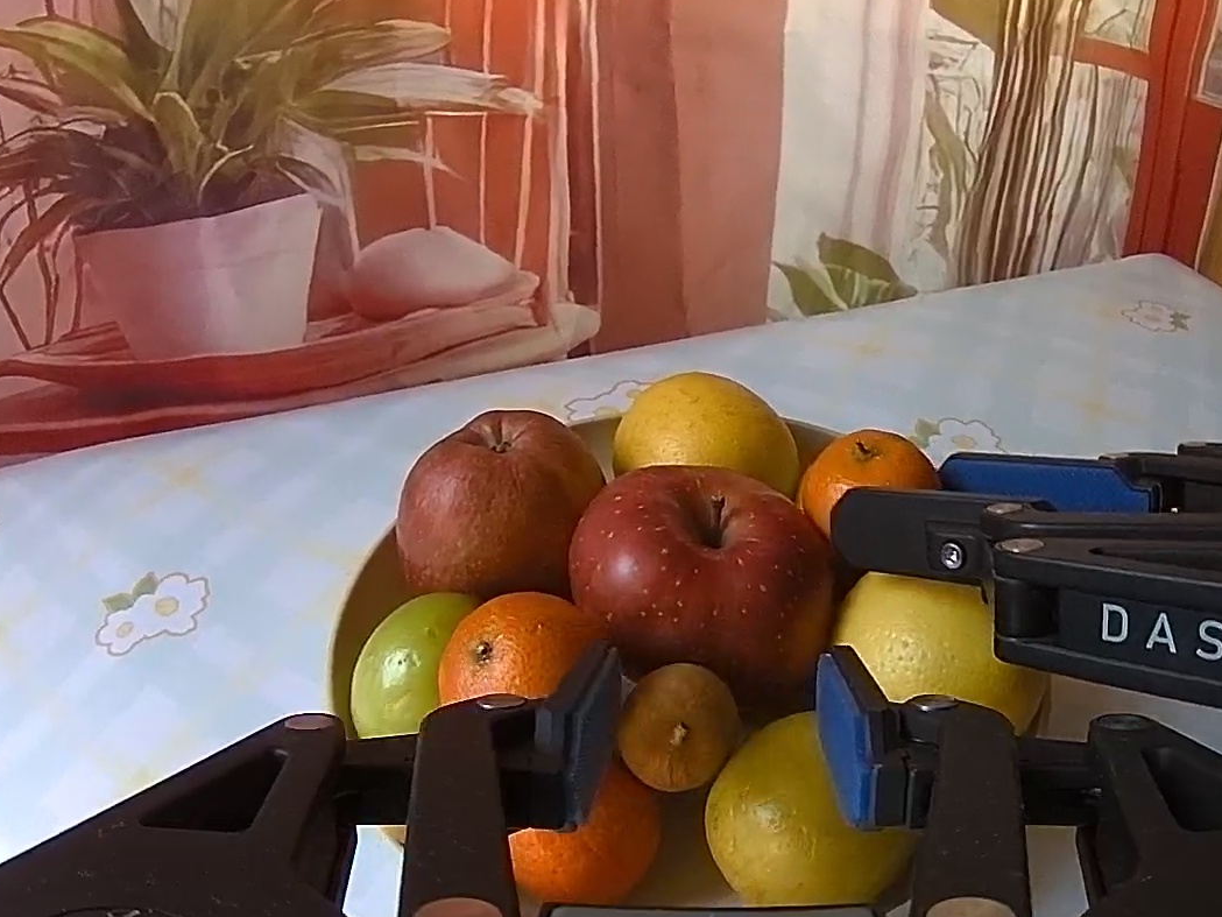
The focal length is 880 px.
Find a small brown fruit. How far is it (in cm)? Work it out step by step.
Pixel: (673, 727)
Opposite edges: (640, 780), (716, 676)
Size in pixels = √((716 - 640)² + (780 - 676)²) = 129 px
Real size ≈ 2.9 cm
Distance = focal length × real size / size in pixels = 880 × 2.9 / 129 = 19.8 cm
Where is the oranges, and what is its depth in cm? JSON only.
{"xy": [516, 649], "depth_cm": 17.5}
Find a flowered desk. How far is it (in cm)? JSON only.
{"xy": [33, 602], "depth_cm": 25.1}
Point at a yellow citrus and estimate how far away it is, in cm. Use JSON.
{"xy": [790, 818], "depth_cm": 16.6}
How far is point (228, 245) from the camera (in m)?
0.391
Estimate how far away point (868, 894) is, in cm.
16.8
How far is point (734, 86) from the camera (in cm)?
44.9
